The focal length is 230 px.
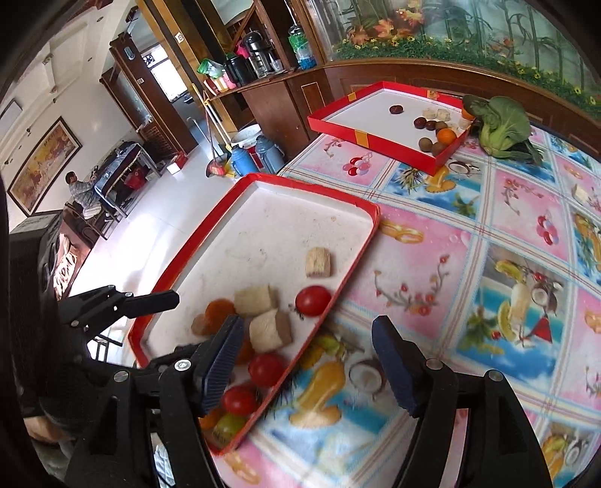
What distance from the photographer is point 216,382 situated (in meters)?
0.076

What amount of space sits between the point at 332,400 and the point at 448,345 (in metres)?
0.110

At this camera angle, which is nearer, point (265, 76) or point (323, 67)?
point (323, 67)

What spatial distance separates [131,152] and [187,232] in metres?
2.049

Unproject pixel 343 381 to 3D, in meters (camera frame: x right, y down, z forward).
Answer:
(0.031, 0.105, 0.175)

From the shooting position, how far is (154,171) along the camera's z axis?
2862mm

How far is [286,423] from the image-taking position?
166 mm

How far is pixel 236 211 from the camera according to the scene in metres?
0.320

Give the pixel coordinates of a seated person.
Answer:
(81,187)

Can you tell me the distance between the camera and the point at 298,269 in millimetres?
244

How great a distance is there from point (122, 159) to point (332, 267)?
353.2 centimetres

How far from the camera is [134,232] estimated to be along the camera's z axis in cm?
217.7

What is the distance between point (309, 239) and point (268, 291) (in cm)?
8.0

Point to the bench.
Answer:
[92,216]

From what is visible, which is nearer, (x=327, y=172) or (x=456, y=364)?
(x=456, y=364)

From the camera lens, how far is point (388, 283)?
0.694 feet

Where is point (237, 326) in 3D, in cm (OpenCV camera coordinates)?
(-3.4, 3.3, 10.7)

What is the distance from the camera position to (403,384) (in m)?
0.073

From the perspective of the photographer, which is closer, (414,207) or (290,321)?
(290,321)
